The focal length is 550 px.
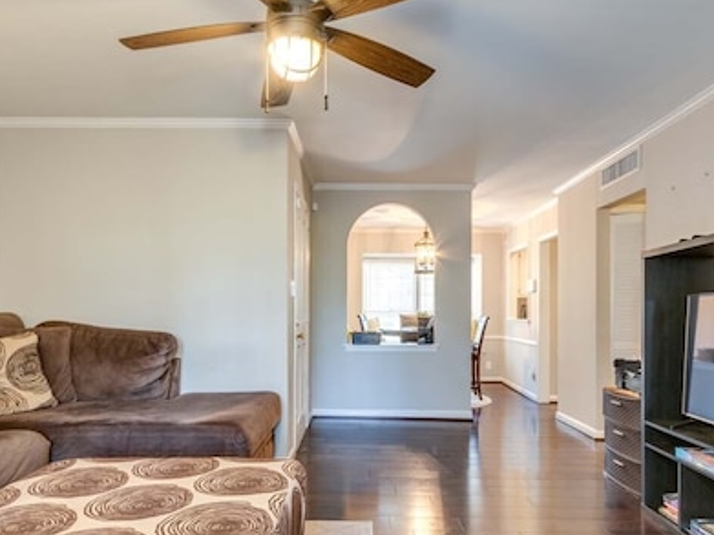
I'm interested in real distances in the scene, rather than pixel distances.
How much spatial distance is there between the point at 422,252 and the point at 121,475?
18.4 ft

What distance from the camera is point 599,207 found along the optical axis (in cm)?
479

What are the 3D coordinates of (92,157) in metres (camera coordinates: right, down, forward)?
(-1.86, -0.76, 4.17)

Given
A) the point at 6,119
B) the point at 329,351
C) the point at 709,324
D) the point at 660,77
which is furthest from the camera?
the point at 329,351

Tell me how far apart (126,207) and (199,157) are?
2.07ft

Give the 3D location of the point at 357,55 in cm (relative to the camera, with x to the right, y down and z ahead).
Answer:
(1, -86, 237)

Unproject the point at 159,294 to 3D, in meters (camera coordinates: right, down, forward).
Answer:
(-1.39, 0.21, 4.07)

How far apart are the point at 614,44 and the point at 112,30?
2.43m

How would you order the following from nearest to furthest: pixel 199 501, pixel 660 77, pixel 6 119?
pixel 199 501, pixel 660 77, pixel 6 119

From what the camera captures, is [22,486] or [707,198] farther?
[707,198]

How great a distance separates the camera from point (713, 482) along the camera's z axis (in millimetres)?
2559

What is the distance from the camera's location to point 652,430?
296cm

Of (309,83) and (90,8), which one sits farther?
(309,83)

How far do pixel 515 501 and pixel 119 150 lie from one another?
3586 millimetres

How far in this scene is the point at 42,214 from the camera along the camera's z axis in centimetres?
416

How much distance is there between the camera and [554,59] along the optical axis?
291 cm

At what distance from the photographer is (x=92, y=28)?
283 cm

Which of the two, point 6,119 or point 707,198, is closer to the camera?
point 707,198

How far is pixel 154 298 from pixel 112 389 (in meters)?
0.72

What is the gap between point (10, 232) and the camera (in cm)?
416

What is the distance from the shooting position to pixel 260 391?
389 centimetres

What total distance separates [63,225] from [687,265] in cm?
411

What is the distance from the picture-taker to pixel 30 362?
3.46 m
